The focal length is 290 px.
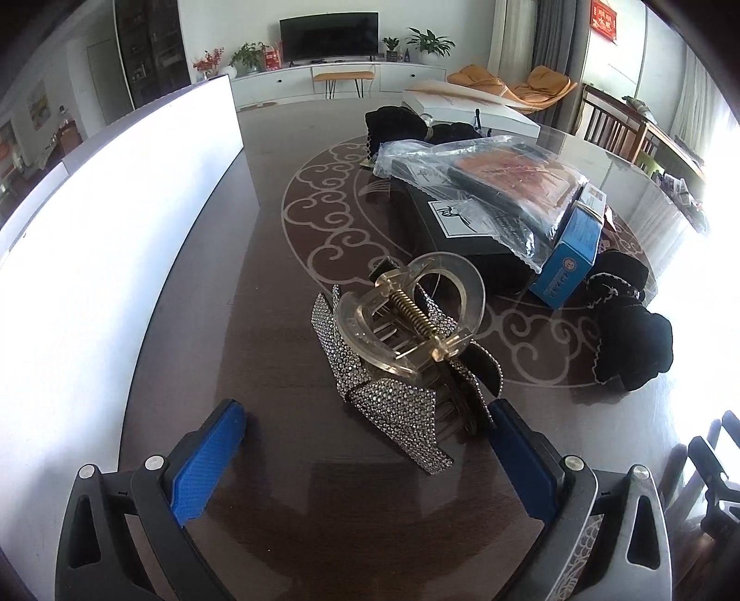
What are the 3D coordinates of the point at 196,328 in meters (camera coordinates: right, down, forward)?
(-0.092, 0.004, 0.139)

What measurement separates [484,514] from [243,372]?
0.412 ft

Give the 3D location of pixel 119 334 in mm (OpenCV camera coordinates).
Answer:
(-130, 7, 111)

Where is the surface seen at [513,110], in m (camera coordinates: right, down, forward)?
(0.272, -0.382, 0.356)

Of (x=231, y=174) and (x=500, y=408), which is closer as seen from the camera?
(x=500, y=408)

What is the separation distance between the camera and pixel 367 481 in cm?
10.0

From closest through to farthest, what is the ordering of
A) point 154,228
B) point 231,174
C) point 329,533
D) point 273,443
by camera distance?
point 329,533, point 273,443, point 154,228, point 231,174

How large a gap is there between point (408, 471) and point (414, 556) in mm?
37

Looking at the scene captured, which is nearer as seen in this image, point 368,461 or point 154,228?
point 368,461

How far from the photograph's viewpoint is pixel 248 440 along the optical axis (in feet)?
0.357

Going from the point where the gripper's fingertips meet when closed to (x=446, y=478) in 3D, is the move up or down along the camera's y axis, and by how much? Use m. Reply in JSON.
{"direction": "down", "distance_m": 0.029}

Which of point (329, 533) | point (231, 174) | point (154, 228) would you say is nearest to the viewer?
point (329, 533)

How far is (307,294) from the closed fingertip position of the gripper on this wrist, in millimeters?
61

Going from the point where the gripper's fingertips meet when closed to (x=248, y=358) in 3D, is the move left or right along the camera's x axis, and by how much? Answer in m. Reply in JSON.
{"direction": "left", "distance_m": 0.055}

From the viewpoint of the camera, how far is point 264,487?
0.321ft

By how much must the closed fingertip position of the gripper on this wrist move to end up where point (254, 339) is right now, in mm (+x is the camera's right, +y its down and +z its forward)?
(-54, -26, 5)

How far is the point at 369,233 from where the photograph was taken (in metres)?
0.177

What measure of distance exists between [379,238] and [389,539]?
163mm

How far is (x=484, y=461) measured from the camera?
0.103 metres

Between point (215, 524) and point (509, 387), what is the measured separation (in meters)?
0.147

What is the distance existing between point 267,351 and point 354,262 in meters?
0.070

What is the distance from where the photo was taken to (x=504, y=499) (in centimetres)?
9.2

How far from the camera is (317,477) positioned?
0.332 feet

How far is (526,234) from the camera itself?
0.118m

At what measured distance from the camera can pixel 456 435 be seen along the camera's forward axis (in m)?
0.110

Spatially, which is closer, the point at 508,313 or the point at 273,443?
the point at 273,443

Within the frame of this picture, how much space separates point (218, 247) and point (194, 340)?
7.3 centimetres
